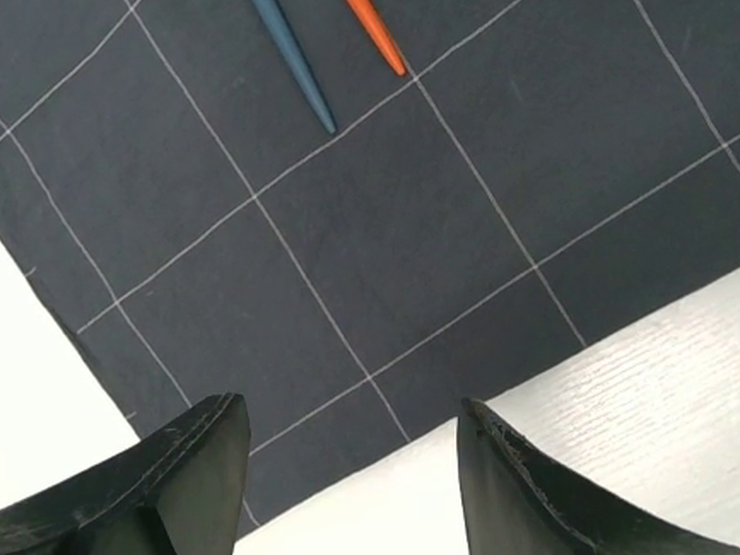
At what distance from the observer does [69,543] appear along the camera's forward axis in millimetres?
65

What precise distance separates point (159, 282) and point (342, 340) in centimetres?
9.2

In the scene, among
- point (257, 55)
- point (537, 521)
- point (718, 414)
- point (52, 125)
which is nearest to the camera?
point (537, 521)

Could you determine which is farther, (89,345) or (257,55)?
(89,345)

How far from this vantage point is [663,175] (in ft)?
0.896

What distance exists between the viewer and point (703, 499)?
0.913 ft

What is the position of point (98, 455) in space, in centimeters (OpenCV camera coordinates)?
(-14.0, 9.1, 33.7)

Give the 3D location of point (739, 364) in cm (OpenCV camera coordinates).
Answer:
(15.2, 3.6, 27.2)

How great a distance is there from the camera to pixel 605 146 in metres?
0.277

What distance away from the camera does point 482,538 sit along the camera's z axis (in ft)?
0.348

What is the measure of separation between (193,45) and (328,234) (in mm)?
104

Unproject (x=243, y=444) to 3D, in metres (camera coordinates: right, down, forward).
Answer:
(-0.027, 0.036, 0.142)

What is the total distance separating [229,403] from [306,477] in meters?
0.192

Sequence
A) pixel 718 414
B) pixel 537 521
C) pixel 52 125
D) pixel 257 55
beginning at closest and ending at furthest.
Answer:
pixel 537 521
pixel 718 414
pixel 257 55
pixel 52 125

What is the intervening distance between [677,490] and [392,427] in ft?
0.415

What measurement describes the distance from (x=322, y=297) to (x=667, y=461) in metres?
0.166

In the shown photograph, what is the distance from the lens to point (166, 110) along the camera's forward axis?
12.20 inches

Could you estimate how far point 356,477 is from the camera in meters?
0.308

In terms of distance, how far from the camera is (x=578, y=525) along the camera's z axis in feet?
0.246

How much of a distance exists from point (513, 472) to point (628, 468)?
21.8 cm

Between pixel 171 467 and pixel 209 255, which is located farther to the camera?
pixel 209 255

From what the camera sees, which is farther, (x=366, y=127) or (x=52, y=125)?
(x=52, y=125)

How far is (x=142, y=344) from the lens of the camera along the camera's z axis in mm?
323
